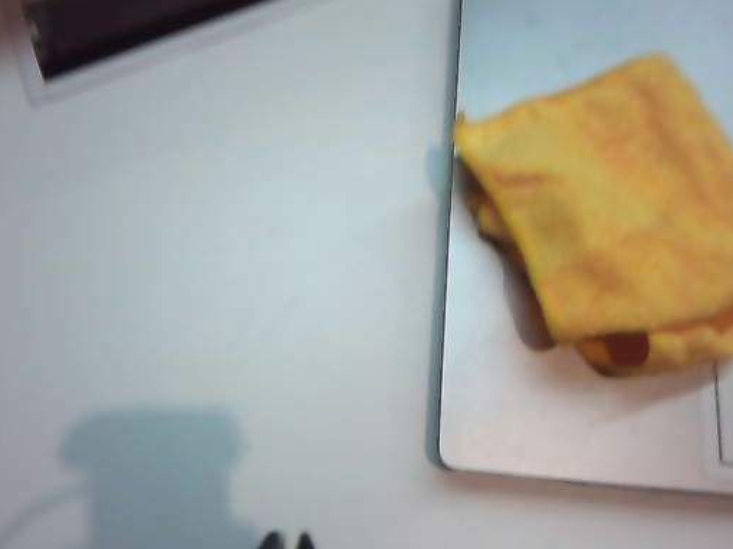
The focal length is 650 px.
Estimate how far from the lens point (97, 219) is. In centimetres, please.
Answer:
40.5
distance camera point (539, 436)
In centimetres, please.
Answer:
33.6
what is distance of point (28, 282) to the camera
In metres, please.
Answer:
0.392
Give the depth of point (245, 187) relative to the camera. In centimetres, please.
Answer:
40.9
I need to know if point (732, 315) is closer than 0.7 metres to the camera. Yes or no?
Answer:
yes
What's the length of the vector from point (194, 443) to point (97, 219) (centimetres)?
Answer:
15.4
